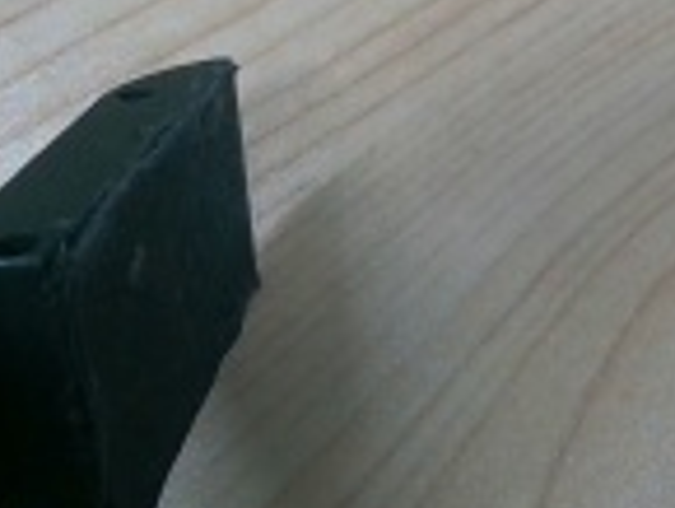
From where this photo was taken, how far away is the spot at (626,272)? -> Around 10.2 cm.
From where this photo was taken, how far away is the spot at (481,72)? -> Around 11.2 cm.
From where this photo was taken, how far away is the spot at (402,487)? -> Around 9.9 cm.
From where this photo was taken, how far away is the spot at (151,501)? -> Around 8.0 cm.
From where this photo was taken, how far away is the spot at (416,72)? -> Around 11.3 cm.
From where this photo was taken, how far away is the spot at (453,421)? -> Around 10.0 cm.
